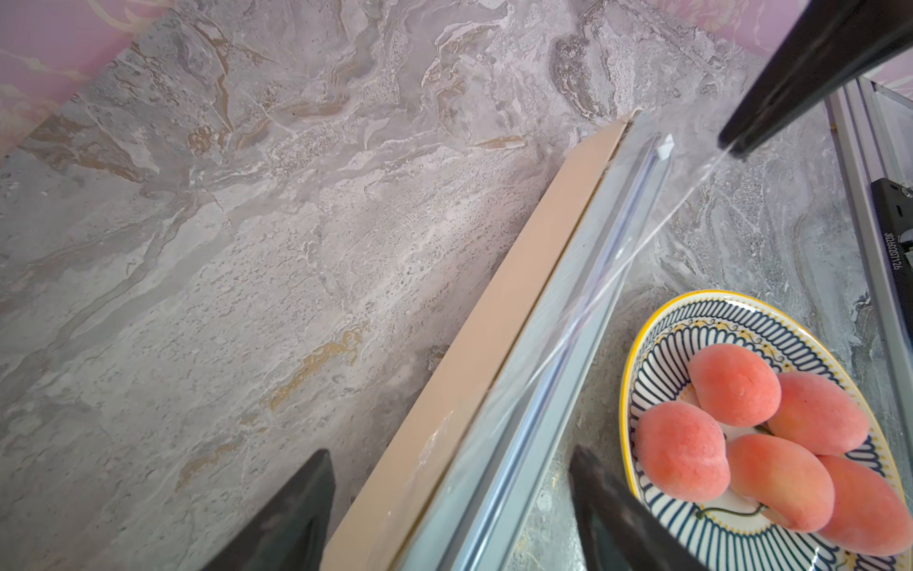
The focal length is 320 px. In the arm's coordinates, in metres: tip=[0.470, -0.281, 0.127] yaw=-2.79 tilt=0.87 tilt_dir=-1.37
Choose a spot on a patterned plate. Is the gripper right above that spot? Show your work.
Patterned plate: at (705, 318)
Spot straight below the gripper: (420, 440)
Gap right in the image ≈ 0.215 m
Gap up in the image ≈ 0.079 m
Image right, in the arm's axes = (cos(yaw), sin(yaw)) = (cos(-2.79), sin(-2.79)) = (-0.939, -0.344)
Image up, in the arm's axes = (-sin(yaw), cos(yaw)) = (0.344, -0.939)
Move = gap right × image right + gap up × image up = 0.215 × (-0.939, -0.344) + 0.079 × (0.344, -0.939) = (-0.175, -0.148) m
Goal = tip + move = (0.470, -0.281) + (-0.175, -0.148) = (0.295, -0.429) m
Distance to move = √((-0.175)² + (-0.148)²) = 0.229 m
Lined up (within 0.02 m)? 0.229 ≥ 0.02, so no
